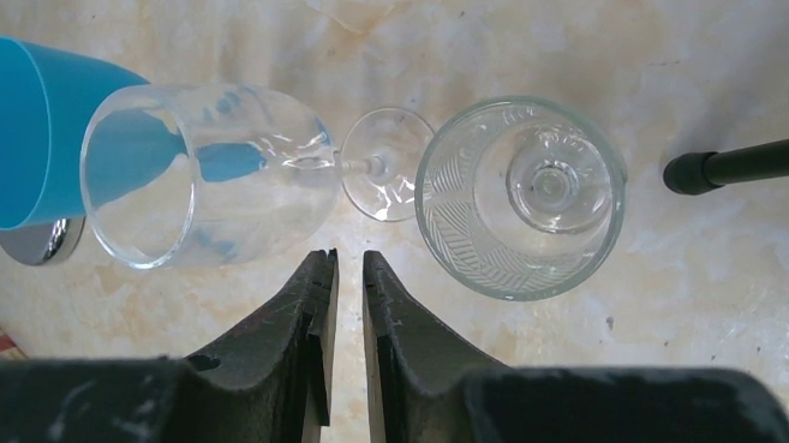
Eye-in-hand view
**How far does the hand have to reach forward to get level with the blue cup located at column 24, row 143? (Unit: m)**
approx. 0.107 meters

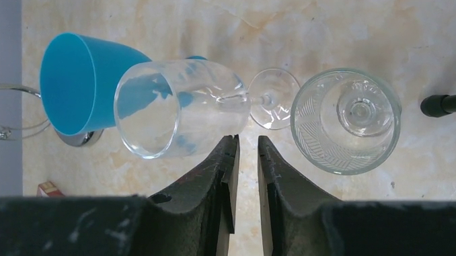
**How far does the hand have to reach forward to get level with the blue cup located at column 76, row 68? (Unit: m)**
approx. 0.116 meters

